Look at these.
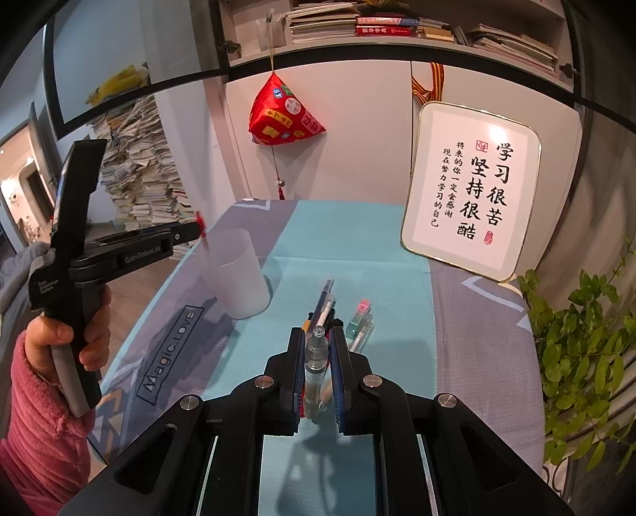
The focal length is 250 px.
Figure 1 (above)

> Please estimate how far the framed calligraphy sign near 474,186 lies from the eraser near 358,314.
~244 mm
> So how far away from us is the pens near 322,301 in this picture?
~306 mm
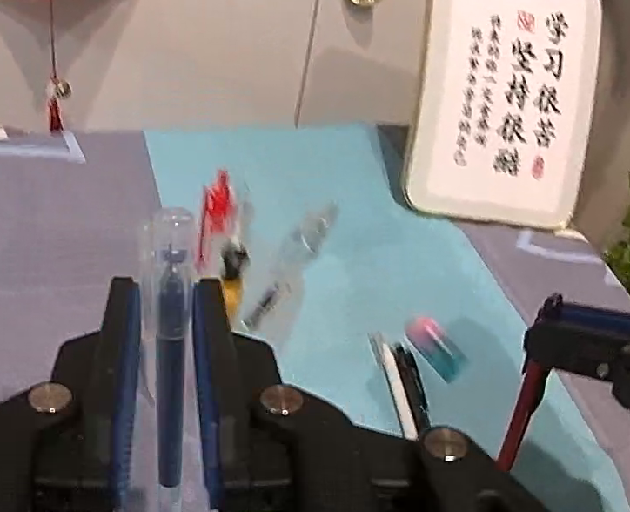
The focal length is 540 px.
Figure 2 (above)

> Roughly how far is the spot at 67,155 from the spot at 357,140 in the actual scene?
~292 mm
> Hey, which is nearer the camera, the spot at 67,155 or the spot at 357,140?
the spot at 67,155
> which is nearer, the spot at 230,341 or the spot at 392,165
the spot at 230,341
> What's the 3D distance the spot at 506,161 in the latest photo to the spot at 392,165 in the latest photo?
~117 mm
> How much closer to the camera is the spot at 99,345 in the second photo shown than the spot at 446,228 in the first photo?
232 mm
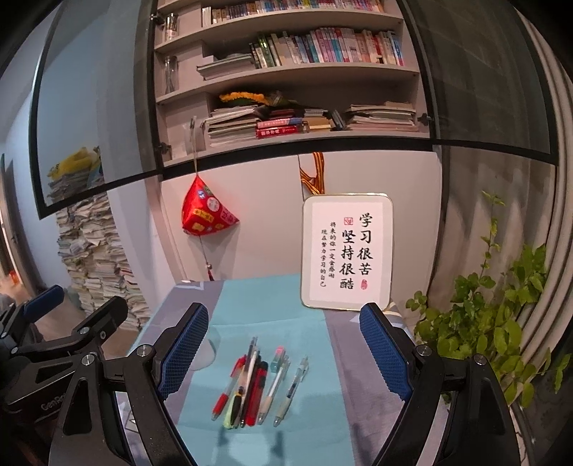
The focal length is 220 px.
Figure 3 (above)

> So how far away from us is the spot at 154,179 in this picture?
~704 mm
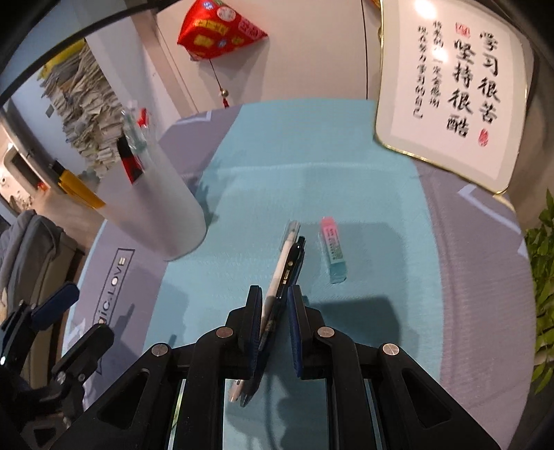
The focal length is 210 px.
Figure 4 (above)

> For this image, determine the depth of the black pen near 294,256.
~168 mm
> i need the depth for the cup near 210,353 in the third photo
~349 mm
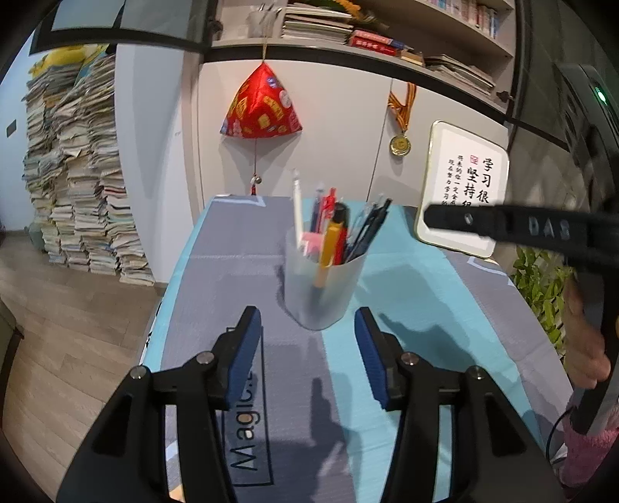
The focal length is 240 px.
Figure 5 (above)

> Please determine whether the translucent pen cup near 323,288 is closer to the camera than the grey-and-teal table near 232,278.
yes
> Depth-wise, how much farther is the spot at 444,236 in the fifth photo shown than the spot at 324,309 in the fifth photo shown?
~171 mm
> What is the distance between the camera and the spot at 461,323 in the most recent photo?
~268 mm
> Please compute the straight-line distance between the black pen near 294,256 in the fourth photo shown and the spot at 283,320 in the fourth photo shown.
~50 mm
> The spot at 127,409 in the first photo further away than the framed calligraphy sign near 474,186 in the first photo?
no
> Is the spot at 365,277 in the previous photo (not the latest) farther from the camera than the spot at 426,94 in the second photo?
no
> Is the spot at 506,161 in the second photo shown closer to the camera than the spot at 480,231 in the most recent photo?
no
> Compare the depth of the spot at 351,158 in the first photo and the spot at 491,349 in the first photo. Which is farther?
the spot at 351,158 in the first photo
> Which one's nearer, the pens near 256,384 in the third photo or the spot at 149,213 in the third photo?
the pens near 256,384 in the third photo
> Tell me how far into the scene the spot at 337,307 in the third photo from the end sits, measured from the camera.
~447 mm
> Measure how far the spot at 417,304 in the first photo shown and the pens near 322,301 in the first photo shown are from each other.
~124 mm
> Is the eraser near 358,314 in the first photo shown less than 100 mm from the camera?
no
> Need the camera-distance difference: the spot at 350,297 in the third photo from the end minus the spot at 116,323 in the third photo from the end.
~329 mm
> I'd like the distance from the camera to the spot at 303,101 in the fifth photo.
~533 mm
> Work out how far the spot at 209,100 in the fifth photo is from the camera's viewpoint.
~499 mm
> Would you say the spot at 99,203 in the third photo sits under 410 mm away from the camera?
no
